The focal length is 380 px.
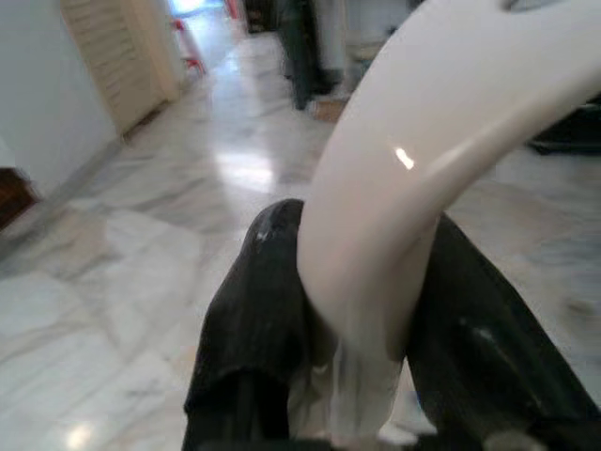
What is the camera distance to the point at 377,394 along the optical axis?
0.270 ft

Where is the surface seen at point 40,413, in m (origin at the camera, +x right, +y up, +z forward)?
(-0.631, -0.471, 0.935)

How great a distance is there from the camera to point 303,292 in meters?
0.060

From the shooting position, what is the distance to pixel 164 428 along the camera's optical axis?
2.850 feet

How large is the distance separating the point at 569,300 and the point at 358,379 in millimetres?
1085

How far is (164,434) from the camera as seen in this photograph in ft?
2.818

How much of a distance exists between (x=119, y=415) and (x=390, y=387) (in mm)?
1021

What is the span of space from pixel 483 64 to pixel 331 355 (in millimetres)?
54

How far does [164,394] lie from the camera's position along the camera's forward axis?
0.924 metres

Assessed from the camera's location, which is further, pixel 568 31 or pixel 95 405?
pixel 95 405

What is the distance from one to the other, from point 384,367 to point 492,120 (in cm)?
4.9

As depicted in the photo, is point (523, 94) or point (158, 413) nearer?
point (523, 94)

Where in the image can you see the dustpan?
(414, 149)

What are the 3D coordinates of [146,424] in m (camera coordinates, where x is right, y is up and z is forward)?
(-0.352, -0.470, 0.881)

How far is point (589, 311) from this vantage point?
2.937 feet

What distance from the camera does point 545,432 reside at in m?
0.068

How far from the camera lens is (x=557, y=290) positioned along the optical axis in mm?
944
